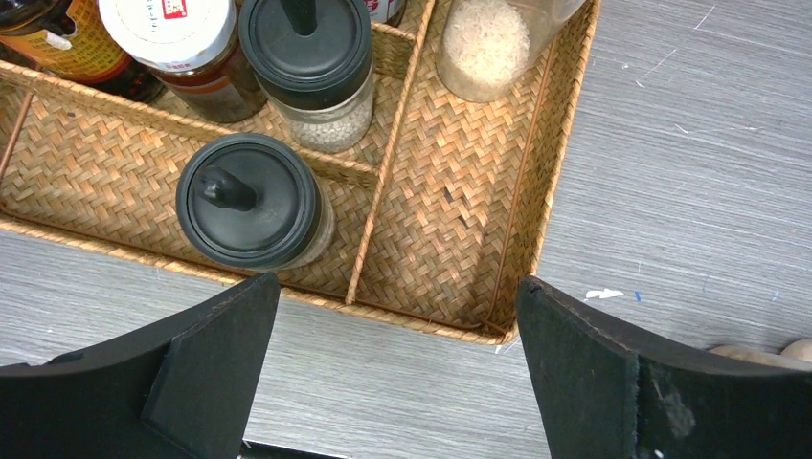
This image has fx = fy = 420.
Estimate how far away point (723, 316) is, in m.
0.316
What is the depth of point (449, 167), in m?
0.304
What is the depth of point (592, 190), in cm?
31.3
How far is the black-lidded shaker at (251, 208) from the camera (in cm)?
18.5
